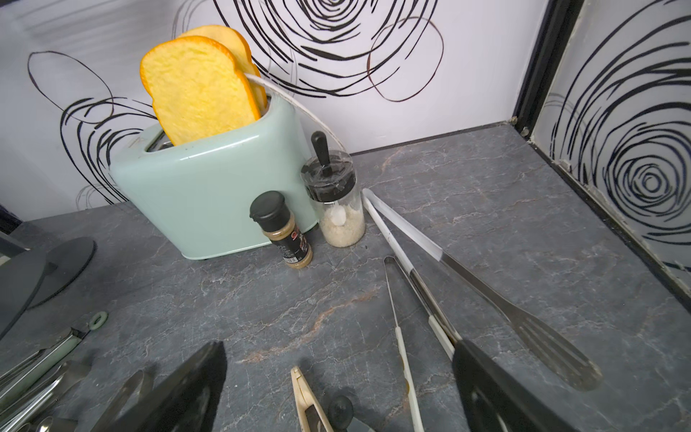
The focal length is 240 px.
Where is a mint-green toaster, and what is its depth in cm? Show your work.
Location: (193, 185)
Edges: (133, 202), (303, 163)
Size in pixels = √((303 − 133)² + (202 − 163)²) = 174 px
Real size ≈ 21.0 cm
Depth = focal length × real size / size in pixels = 240 × 21.0 / 174 = 29.0 cm
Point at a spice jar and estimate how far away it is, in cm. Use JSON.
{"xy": [327, 173], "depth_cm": 26.8}
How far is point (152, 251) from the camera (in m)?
0.421
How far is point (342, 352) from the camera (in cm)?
25.4
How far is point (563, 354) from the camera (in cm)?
21.3
